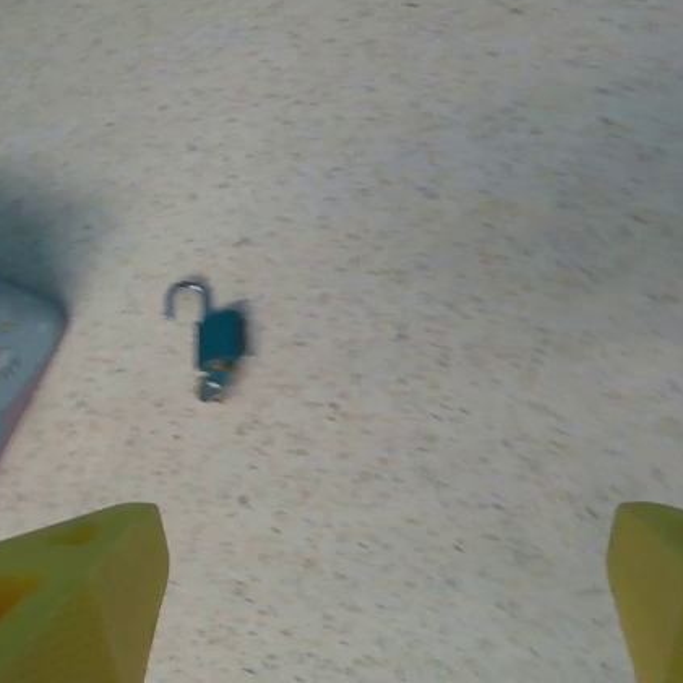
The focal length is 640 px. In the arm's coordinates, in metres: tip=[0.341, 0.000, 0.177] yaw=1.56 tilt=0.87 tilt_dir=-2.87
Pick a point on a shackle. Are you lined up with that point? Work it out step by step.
Shackle: at (189, 294)
Going straight down, the gripper lands at: (523, 539)
Offset right in the picture ≈ -0.161 m
Offset up in the picture ≈ 0.121 m
Picture right, in the arm's axes = (cos(yaw), sin(yaw)) = (cos(1.56), sin(1.56)) = (0.011, 1.000)
Picture up, in the arm's axes = (-sin(yaw), cos(yaw)) = (-1.000, 0.011)
Move = offset right * picture right + offset up * picture up = -0.161 * (0.011, 1.000) + 0.121 * (-1.000, 0.011) = (-0.123, -0.160) m
Target = tip + move = (0.341, 0.000) + (-0.123, -0.160) = (0.218, -0.160) m
Distance to move = sqrt((-0.123)^2 + (-0.160)^2) = 0.202 m
Lined up (within 0.02 m)? 0.202 >= 0.02, so no
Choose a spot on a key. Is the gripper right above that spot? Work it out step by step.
Key: at (206, 385)
Going straight down, the gripper lands at: (523, 539)
Offset right in the picture ≈ -0.141 m
Offset up in the picture ≈ 0.069 m
Picture right, in the arm's axes = (cos(yaw), sin(yaw)) = (cos(1.56), sin(1.56)) = (0.011, 1.000)
Picture up, in the arm's axes = (-sin(yaw), cos(yaw)) = (-1.000, 0.011)
Move = offset right * picture right + offset up * picture up = -0.141 * (0.011, 1.000) + 0.069 * (-1.000, 0.011) = (-0.071, -0.140) m
Target = tip + move = (0.341, 0.000) + (-0.071, -0.140) = (0.270, -0.140) m
Distance to move = sqrt((-0.071)^2 + (-0.140)^2) = 0.157 m
Lined up (within 0.02 m)? 0.157 >= 0.02, so no
